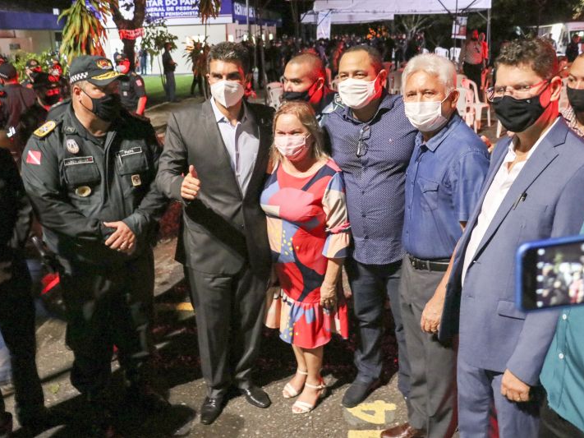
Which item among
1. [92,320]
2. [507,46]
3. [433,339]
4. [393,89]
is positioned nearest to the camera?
[507,46]

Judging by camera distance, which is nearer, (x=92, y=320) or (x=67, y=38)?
(x=92, y=320)

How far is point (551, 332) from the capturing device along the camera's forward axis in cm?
185

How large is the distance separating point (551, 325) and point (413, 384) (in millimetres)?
1191

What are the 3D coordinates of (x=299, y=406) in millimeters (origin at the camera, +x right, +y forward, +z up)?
(46, 3327, -1175)

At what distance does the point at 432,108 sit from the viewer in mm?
2521

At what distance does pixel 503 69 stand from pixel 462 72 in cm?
1276

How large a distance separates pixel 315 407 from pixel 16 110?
548 centimetres

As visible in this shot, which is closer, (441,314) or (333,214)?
(441,314)

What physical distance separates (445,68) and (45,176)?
2.18m

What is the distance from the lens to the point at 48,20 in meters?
23.7

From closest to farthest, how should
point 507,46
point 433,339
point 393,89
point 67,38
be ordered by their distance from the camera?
point 507,46 → point 433,339 → point 67,38 → point 393,89

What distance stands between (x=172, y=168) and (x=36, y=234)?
2.08m

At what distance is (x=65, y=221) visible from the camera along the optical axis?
2897mm

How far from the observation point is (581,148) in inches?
73.1

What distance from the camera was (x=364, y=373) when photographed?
341cm

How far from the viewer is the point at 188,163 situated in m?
3.08

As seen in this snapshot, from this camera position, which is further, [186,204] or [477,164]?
[186,204]

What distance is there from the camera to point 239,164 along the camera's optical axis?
3069 millimetres

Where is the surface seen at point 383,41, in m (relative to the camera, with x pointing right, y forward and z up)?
(4.28, 24.91, 8.33)

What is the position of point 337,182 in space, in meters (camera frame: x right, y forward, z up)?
(0.25, 2.94, 0.21)

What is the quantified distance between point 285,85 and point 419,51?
61.6 feet

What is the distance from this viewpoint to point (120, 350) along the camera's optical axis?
3.33 m
